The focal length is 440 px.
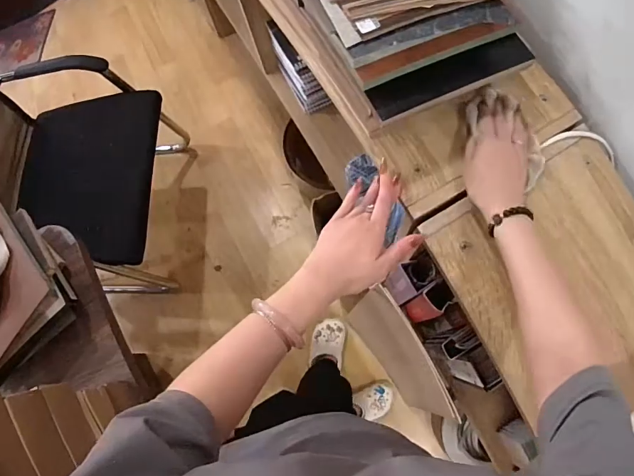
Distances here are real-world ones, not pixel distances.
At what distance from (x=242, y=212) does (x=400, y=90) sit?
3.655ft

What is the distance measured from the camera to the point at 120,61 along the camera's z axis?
174.8 cm

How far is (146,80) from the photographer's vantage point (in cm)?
172.1

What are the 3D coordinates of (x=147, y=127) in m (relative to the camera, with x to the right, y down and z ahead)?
(-0.433, -0.283, 1.034)

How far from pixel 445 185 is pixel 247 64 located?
1316 millimetres

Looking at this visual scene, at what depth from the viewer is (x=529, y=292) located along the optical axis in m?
0.391

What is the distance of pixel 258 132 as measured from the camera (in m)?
1.569

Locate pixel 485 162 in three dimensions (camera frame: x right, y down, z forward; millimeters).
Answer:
(198, -88, 482)

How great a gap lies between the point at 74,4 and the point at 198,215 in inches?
60.76

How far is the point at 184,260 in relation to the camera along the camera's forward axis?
1510 millimetres

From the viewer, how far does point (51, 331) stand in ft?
2.021

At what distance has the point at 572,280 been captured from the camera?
47.6 cm

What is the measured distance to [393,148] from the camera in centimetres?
53.4

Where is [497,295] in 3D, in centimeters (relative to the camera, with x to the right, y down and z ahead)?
(21.1, 6.7, 47.8)

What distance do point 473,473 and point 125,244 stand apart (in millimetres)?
907

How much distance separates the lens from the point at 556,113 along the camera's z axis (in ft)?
1.720
